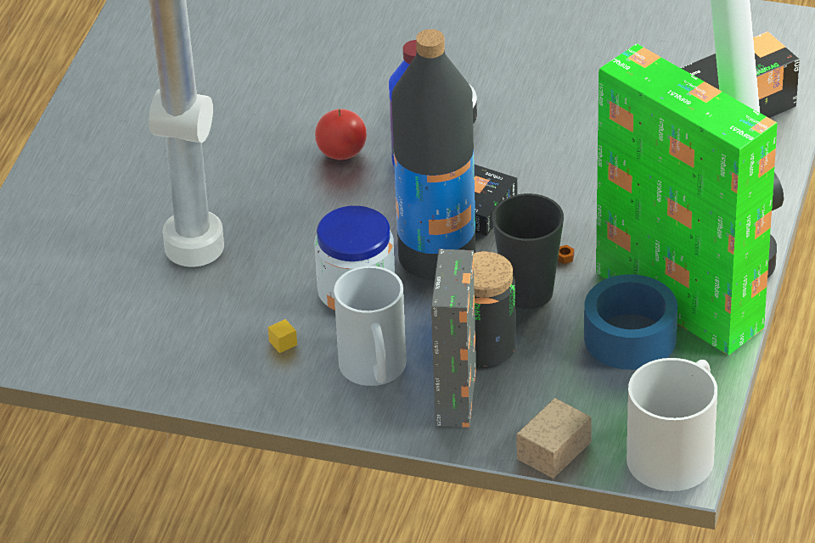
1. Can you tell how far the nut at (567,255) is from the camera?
About 3.52 m
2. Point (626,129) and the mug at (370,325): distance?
About 0.34 m
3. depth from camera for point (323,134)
About 3.64 m
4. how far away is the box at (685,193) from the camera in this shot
About 3.32 m
